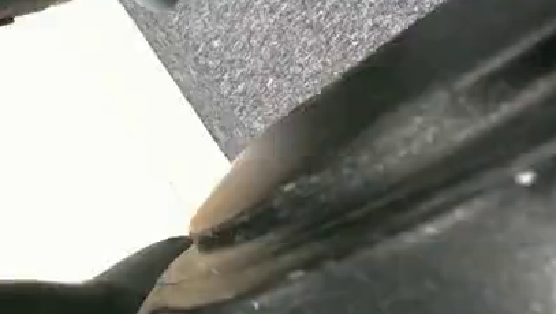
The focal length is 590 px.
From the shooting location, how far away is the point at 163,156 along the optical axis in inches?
28.94

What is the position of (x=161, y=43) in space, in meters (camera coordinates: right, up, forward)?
(-0.148, 0.145, 0.732)

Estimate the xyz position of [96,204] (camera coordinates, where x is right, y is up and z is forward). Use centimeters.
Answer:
(-21.1, -5.4, 67.5)

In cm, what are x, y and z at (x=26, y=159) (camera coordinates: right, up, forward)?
(-28.4, -0.2, 65.0)

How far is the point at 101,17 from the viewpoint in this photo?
2.428 feet

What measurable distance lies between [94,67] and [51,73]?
0.054 m

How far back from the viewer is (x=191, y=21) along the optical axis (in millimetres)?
676

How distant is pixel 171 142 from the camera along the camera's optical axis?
0.734 m

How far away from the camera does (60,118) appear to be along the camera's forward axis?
2.253 ft

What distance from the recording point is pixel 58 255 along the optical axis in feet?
2.073

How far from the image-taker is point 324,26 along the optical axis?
0.559 meters

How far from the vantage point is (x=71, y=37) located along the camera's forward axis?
726mm

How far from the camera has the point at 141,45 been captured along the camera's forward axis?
74.5 cm
